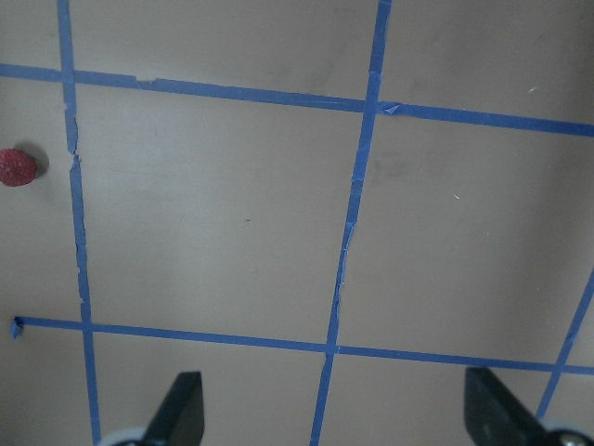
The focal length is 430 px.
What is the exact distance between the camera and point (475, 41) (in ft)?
1.087

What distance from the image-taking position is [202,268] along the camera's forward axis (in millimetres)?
402

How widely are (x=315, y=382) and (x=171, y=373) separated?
14.9 cm

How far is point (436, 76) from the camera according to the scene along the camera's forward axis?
0.341 metres

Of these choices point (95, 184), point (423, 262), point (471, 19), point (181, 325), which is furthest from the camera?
point (181, 325)

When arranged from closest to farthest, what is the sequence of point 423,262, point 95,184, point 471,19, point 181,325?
1. point 471,19
2. point 95,184
3. point 423,262
4. point 181,325

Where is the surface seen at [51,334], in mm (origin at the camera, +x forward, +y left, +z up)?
(429, 247, -110)

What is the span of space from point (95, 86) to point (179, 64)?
7.2 cm

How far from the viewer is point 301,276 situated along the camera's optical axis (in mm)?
405

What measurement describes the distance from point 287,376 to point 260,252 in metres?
0.143

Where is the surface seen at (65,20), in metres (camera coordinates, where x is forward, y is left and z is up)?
(0.328, 0.178, 0.155)

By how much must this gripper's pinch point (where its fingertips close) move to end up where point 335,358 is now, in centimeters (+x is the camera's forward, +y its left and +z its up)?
(27.7, -2.5, -7.8)

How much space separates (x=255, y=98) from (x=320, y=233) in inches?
5.11

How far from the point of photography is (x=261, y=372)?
17.50 inches

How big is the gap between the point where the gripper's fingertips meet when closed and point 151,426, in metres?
0.070

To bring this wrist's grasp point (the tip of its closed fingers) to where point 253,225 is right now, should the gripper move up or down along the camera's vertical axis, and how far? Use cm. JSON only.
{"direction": "up", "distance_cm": 5.7}

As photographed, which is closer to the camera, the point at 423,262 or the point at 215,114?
the point at 215,114

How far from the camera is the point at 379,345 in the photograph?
43.2cm

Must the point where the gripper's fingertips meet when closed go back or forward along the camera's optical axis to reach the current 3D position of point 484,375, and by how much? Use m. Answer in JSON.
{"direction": "back", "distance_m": 0.024}

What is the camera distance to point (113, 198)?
37.8cm

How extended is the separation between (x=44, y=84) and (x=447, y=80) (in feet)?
1.058

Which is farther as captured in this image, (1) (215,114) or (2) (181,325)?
(2) (181,325)

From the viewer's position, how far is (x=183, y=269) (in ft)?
1.321

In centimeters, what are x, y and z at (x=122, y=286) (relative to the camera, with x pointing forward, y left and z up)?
(41.0, 16.8, -5.9)

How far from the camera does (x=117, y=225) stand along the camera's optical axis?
387 millimetres

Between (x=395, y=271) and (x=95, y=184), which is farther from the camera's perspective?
(x=395, y=271)

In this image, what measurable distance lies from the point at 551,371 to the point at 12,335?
54.4 centimetres
